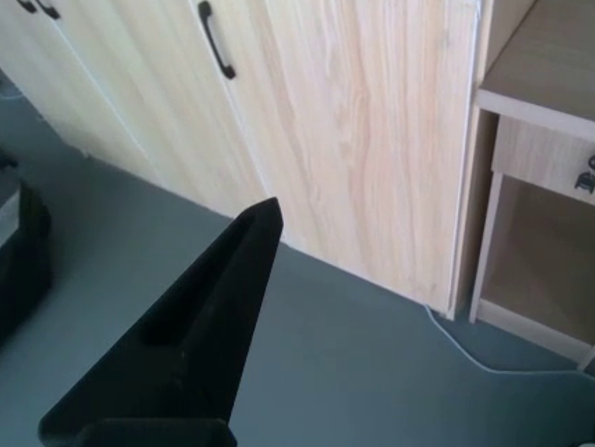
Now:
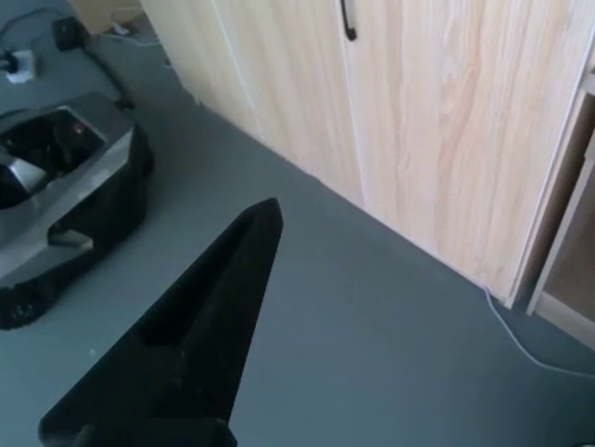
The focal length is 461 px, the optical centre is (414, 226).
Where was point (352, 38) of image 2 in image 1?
[230, 76]
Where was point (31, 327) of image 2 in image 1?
out of view
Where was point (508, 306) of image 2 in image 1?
[450, 318]
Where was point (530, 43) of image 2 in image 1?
[414, 65]
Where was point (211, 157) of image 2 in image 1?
[111, 212]
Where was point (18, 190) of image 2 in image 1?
out of view
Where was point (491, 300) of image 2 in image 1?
[433, 315]
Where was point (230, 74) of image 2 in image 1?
[112, 123]
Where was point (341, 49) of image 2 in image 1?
[222, 87]
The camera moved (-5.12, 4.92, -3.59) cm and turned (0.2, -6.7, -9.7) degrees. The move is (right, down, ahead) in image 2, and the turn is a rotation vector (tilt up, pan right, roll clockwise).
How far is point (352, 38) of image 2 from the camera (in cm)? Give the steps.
In image 1: (230, 76)
Lens distortion: small
Without the rotation = (230, 76) rotated by (-0.2, 6.7, 9.7) degrees = (316, 60)
Shift in x = 316 - 352 = -36 px
Pixels from centre = 316 - 414 = -98 px
Depth = (focal length · move right - pixels from centre · move ahead) / shift = (461 · (-5.12) - (-98) · (-3.59)) / (-36) = (-2360.32 - 351.82) / (-36) = -2712.14 / (-36) = 75.3 cm
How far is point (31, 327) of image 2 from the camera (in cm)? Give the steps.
In image 1: out of view, so can't triangulate
Depth by eye ≈ 108.2 cm
